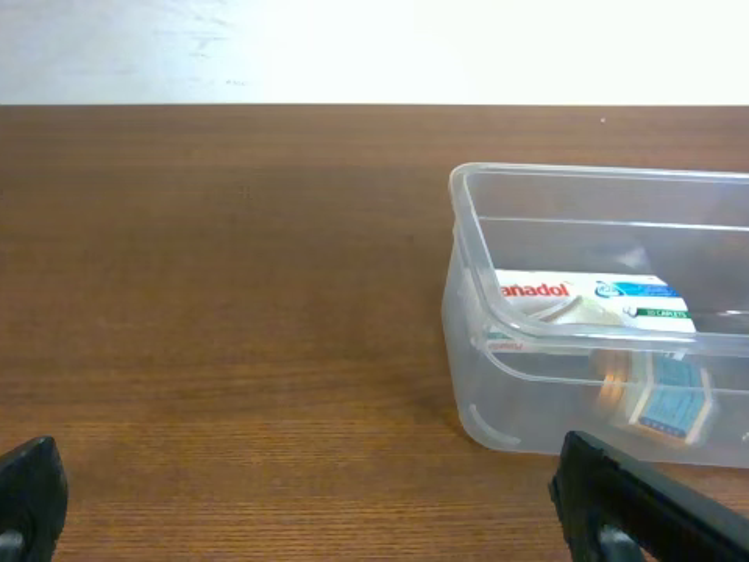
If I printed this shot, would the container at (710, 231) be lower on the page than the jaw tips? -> no
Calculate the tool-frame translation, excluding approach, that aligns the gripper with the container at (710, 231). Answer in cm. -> right by 24.4, then down by 3.6
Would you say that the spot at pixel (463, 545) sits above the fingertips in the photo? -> no
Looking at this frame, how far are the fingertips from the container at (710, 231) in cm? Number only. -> 33.2
